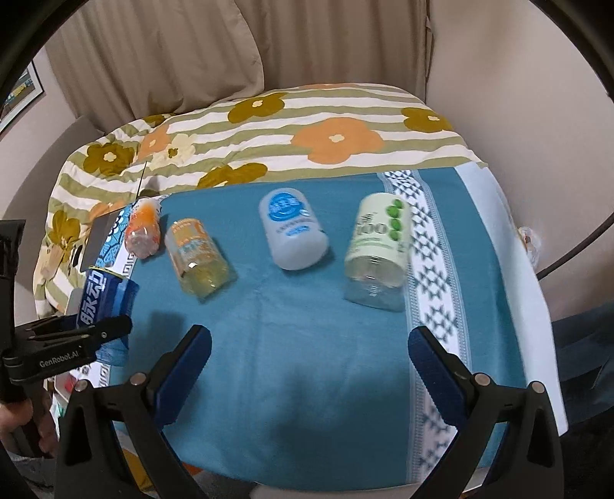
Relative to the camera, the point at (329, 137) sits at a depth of 701 millimeters.
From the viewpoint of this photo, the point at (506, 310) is 203 millimeters away.
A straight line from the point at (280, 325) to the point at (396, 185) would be 255 millimeters long.
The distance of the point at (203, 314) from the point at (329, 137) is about 676 millimeters.
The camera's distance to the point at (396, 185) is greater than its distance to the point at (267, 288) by 56 millimeters.
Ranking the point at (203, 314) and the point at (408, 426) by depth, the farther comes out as the point at (203, 314).
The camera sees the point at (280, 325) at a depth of 242 millimeters.
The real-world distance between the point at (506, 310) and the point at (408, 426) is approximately 174 millimeters.
